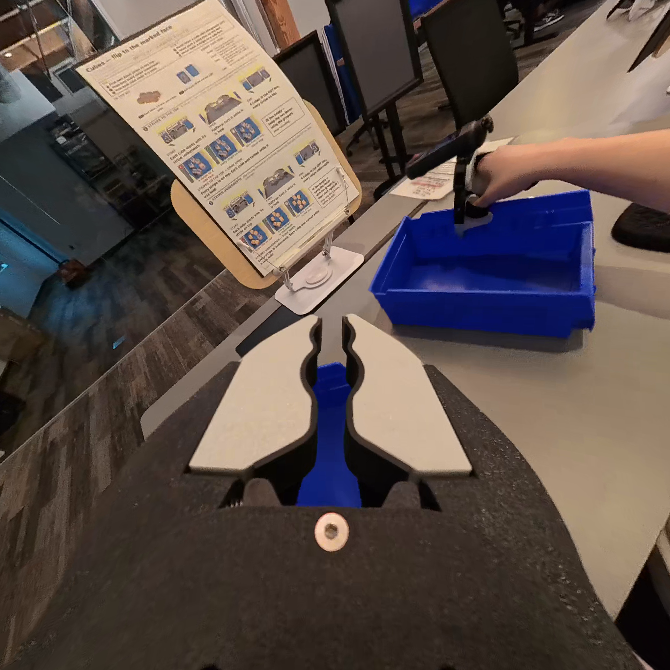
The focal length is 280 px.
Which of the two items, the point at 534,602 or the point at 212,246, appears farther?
the point at 212,246

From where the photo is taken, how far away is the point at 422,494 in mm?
62

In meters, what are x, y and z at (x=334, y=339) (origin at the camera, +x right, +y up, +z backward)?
(-0.002, -0.008, -0.576)

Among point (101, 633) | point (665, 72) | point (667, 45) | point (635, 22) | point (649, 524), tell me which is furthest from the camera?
point (635, 22)

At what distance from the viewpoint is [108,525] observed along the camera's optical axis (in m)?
0.05

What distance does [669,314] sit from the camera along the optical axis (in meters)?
0.36

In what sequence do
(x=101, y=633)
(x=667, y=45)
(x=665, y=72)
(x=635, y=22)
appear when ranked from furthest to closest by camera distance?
(x=635, y=22), (x=665, y=72), (x=667, y=45), (x=101, y=633)

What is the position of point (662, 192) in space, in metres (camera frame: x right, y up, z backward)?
(0.349, 0.151, -0.299)

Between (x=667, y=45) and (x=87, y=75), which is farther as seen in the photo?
(x=667, y=45)

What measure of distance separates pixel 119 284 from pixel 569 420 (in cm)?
536.2

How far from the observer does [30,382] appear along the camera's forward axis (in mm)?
3251

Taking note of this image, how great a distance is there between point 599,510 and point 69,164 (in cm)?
710.4

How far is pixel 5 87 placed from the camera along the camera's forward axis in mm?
3990

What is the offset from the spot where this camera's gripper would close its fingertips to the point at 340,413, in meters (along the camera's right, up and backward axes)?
(0.010, -0.137, -0.317)

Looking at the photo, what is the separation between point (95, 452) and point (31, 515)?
1.552 feet

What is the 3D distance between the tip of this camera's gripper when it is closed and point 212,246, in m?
0.46

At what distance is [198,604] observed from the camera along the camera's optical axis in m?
0.04

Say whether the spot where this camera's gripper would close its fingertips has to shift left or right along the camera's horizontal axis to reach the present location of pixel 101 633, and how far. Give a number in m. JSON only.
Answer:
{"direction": "left", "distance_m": 0.031}

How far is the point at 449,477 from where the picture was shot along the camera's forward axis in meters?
0.06

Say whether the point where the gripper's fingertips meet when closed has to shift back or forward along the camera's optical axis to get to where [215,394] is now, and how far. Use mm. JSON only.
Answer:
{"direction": "back", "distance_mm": 62}

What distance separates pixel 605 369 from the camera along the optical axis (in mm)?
351

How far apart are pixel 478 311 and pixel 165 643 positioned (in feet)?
1.46

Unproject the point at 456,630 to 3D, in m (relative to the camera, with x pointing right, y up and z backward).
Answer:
(0.017, -0.042, -0.040)

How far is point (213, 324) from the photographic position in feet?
7.52

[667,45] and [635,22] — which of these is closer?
[667,45]

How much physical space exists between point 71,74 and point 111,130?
2.498ft

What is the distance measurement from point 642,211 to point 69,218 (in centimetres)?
712.5
